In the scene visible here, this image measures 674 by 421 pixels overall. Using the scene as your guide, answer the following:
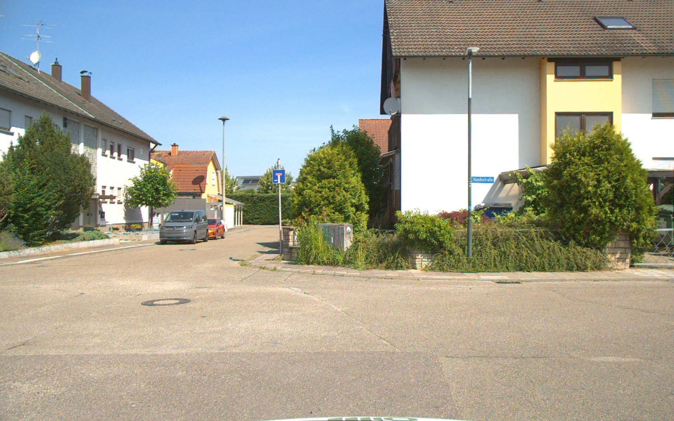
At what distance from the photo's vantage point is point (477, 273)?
43.8ft

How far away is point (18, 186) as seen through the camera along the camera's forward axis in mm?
21743

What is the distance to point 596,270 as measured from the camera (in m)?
13.7

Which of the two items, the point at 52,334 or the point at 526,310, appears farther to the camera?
the point at 526,310

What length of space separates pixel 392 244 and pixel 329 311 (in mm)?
6696

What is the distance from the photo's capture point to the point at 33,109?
2711 centimetres

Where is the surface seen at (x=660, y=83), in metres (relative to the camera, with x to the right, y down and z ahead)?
(11.79, -4.37, 21.00)

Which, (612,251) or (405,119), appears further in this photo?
(405,119)

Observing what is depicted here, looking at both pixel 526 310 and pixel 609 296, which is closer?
pixel 526 310

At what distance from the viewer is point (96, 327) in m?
7.32

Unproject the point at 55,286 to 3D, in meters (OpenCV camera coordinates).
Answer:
(-5.84, 1.55, 11.52)

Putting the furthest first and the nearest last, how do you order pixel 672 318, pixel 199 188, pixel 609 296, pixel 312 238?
pixel 199 188, pixel 312 238, pixel 609 296, pixel 672 318

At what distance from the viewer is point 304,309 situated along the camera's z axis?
8.61m

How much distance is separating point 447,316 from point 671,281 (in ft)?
21.8

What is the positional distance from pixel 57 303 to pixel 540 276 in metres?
9.93

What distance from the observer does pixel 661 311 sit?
27.6 feet

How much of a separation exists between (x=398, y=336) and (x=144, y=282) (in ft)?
24.0

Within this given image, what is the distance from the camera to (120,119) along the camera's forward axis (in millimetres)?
42879

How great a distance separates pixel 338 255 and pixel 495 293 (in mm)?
5958

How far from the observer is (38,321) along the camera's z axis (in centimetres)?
782

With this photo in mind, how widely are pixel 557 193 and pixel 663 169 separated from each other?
6887 mm

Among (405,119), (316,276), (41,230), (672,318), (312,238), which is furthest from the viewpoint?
(41,230)

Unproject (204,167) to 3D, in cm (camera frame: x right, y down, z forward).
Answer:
(-1517, -416, 6220)
